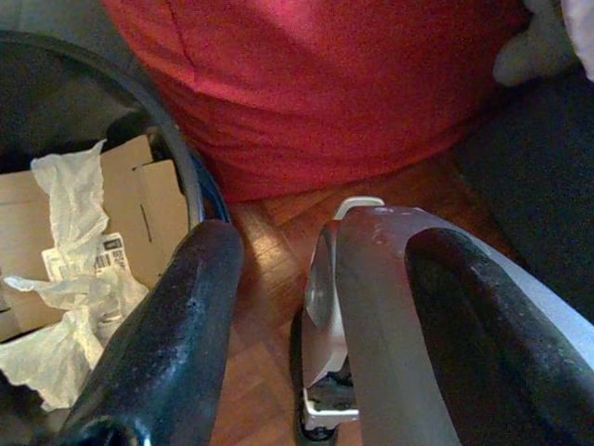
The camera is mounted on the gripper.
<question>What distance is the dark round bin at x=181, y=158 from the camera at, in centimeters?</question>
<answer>30.7 centimeters</answer>
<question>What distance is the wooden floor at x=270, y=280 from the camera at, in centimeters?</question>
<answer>53.8 centimeters</answer>
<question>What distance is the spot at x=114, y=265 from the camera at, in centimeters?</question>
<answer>38.9 centimeters</answer>
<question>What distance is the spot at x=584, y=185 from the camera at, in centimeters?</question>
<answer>36.2 centimeters</answer>
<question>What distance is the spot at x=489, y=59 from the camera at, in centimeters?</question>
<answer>37.2 centimeters</answer>
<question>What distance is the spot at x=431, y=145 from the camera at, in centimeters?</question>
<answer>50.1 centimeters</answer>
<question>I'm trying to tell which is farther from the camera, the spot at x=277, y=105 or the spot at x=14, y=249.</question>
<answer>the spot at x=14, y=249</answer>
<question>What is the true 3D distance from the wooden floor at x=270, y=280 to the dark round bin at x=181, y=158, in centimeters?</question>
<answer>27.4 centimeters</answer>
